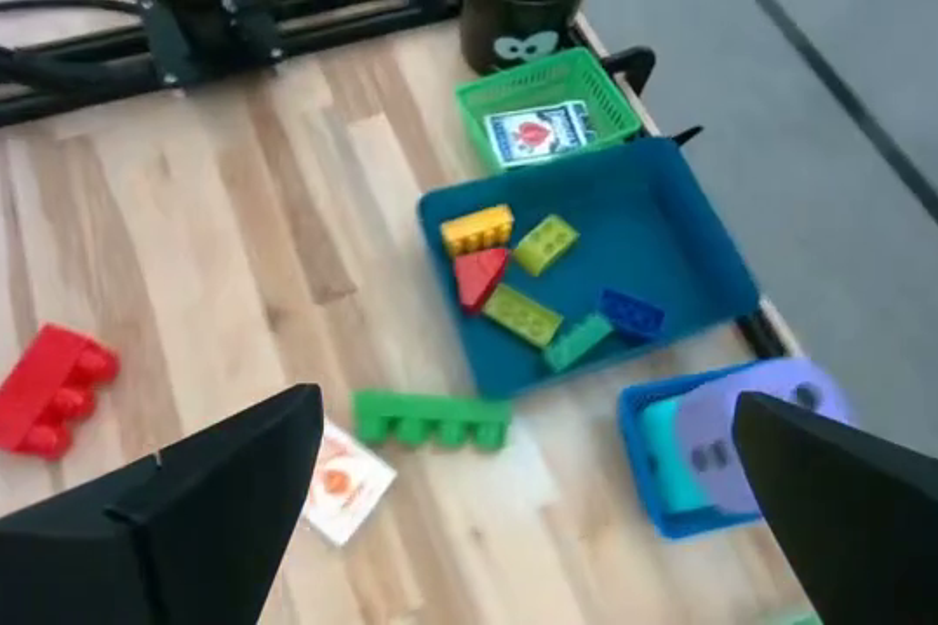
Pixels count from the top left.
Tell me the sideways offset of the card relative to the end effector. Reply in plain English. -> The left/right displacement of the card relative to the tool tip is 11.4cm to the left.
How far in the gripper's pointing direction does the green brick lie beyond the fingertips? Reply in plain English. -> The axial distance from the jaws to the green brick is 29.8cm.
Shift the hand to face the green brick: how much over and up or down? Reply in plain English. -> Lining up the fingers on the green brick means moving them 4.9cm to the left and 18.3cm down.
